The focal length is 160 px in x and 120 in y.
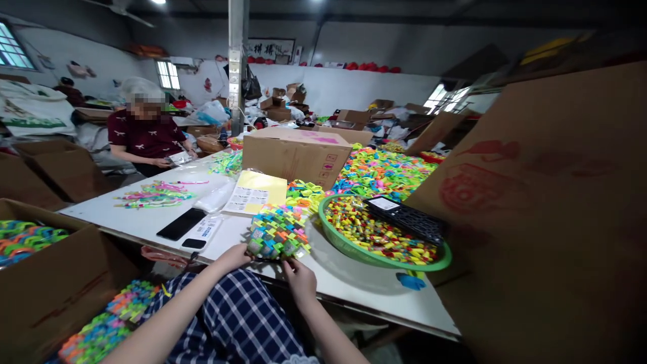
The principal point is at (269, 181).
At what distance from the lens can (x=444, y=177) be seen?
1.822 ft

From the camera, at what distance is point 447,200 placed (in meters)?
0.522

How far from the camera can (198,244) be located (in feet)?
1.524

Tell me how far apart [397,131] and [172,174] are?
4.491 meters

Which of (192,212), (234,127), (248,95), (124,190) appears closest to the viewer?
(192,212)

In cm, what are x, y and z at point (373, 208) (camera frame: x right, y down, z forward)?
(33.4, 11.5, 50.8)

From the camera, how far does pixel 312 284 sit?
36.3cm

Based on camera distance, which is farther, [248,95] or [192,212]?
[248,95]

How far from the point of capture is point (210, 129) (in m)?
1.942

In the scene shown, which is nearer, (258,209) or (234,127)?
(258,209)

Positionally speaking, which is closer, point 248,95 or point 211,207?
point 211,207

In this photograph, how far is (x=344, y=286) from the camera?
1.372 feet

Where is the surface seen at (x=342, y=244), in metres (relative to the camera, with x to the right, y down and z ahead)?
(0.211, 0.240, 0.454)

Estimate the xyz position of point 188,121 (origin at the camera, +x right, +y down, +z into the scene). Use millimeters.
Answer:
(-1162, -1146, 2262)

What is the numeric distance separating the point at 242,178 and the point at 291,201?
280 mm

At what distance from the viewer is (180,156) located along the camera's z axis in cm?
101.8

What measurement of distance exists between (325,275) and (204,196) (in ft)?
1.891

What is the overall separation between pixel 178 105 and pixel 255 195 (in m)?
4.288

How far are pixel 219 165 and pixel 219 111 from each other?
1.623 m

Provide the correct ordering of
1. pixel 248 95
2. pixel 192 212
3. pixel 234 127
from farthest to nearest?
pixel 234 127
pixel 248 95
pixel 192 212

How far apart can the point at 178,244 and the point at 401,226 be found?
2.161 ft

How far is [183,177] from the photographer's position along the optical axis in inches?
33.76

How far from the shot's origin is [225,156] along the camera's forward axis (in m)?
1.162
